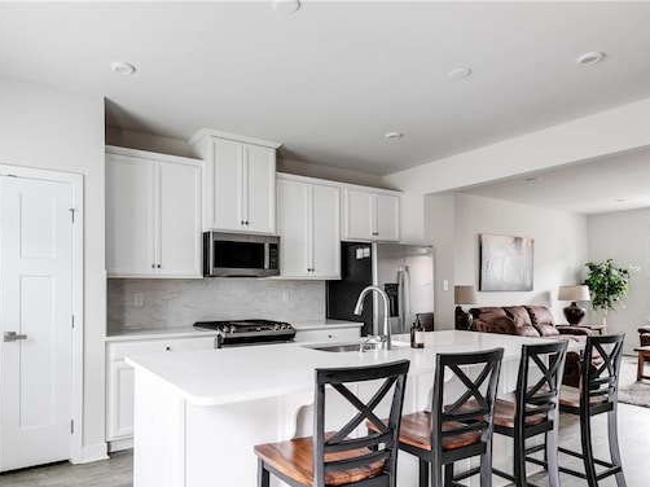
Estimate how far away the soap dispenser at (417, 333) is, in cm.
263.7
